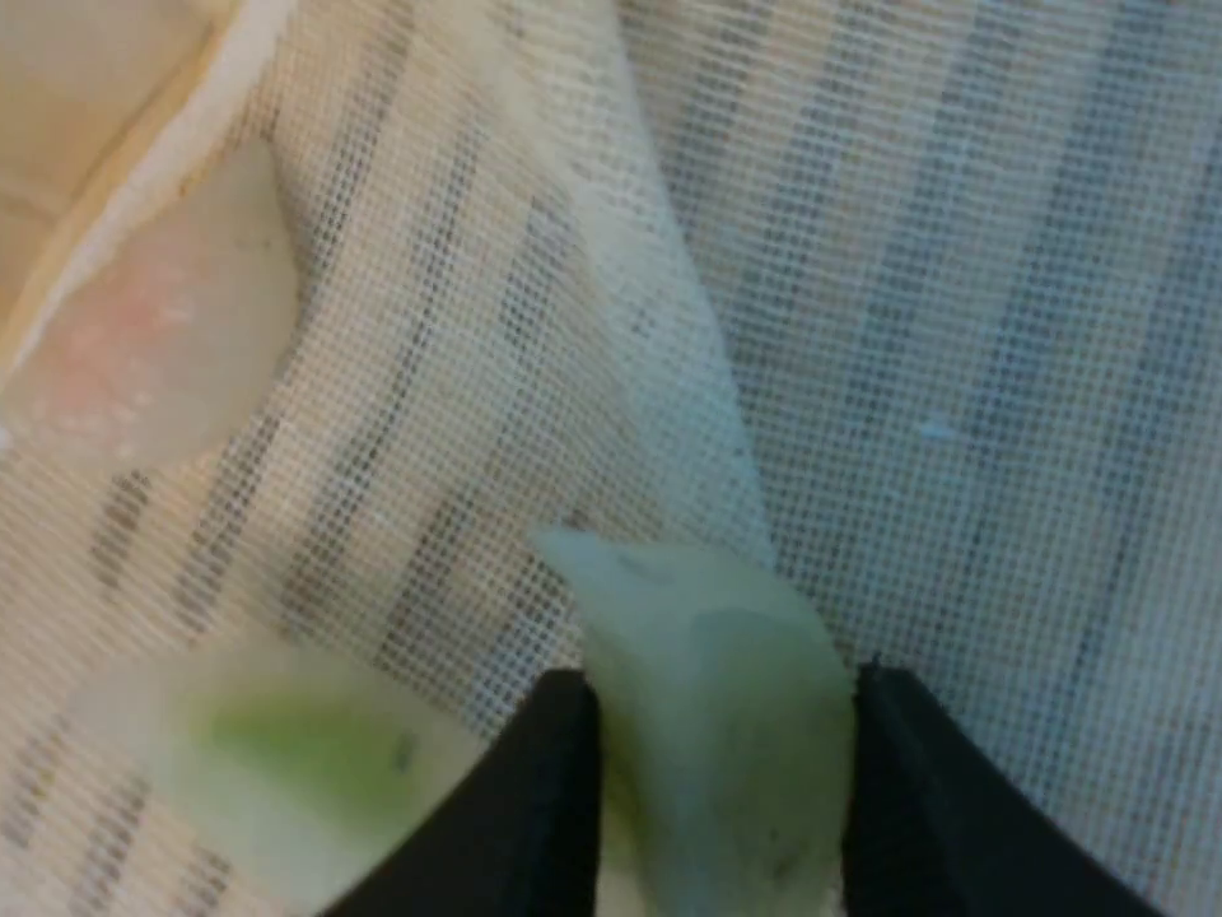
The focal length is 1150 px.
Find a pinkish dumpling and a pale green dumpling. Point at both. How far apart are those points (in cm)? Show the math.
Pinkish dumpling: pixel (157, 345), depth ~ 12.8 cm
Pale green dumpling: pixel (691, 625), depth ~ 11.5 cm
Gap across the image ~ 6.6 cm
Depth gap = 12.8 - 11.5 = 1.3 cm
Total distance = sqrt(gap across the image**2 + depth gap**2) = sqrt(6.6**2 + 1.3**2) = 6.7 cm
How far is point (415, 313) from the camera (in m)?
0.13
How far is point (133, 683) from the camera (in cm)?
12.9
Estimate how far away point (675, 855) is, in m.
0.11
